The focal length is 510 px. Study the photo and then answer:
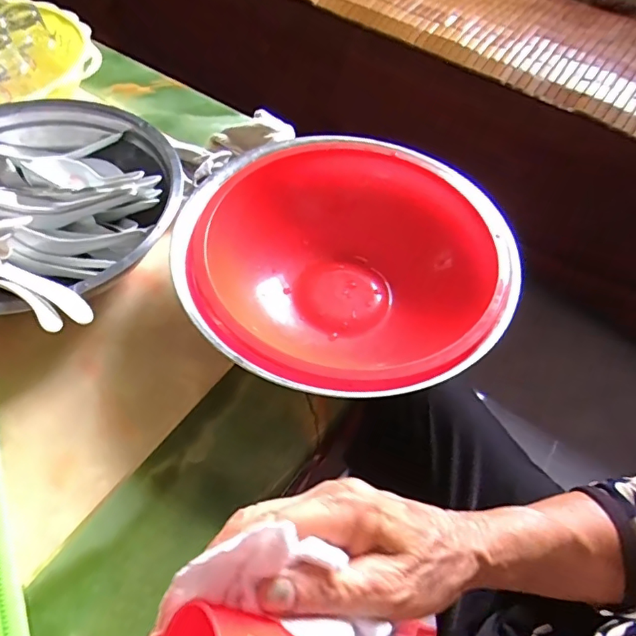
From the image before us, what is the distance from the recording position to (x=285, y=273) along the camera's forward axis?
0.485 metres

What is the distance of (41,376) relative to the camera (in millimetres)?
419

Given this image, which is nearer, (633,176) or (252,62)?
(633,176)

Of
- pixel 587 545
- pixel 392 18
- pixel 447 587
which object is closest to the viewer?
pixel 447 587

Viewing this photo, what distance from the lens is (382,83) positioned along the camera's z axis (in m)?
1.029

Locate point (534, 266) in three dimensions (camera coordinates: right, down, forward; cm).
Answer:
(42.5, -10.1, 100.2)

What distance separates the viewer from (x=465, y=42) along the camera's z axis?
87.7cm

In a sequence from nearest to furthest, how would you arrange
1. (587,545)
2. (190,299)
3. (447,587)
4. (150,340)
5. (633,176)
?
(447,587)
(587,545)
(190,299)
(150,340)
(633,176)

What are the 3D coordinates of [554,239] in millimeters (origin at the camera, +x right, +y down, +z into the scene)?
(445, -148, 959)

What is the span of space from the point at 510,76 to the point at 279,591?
885 mm

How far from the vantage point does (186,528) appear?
0.357 metres

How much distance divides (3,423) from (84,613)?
15.8 centimetres

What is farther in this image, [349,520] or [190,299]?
[190,299]

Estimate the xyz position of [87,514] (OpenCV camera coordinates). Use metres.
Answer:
(-0.165, 0.142, 0.367)

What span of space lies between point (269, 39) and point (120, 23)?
0.388 meters

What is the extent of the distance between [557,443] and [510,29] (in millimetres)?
740

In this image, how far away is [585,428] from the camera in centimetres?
94.4

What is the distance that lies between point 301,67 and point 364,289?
0.836 metres

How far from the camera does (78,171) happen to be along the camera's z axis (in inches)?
19.30

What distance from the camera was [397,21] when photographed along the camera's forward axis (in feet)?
3.003

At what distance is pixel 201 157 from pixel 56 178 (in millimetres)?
145

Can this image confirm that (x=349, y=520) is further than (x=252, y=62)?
No

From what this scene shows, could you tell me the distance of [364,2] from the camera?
934 mm
